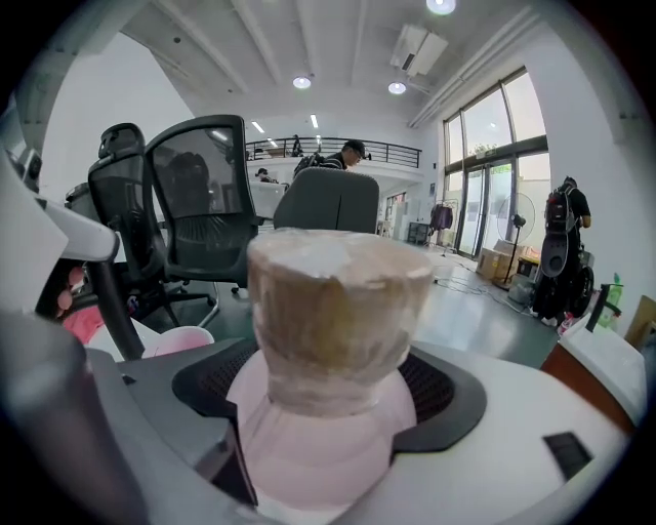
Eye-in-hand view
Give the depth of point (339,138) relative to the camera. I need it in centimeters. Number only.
419.9
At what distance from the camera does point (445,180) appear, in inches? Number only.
141.7
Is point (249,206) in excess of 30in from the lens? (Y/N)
N
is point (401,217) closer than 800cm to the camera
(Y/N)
Y
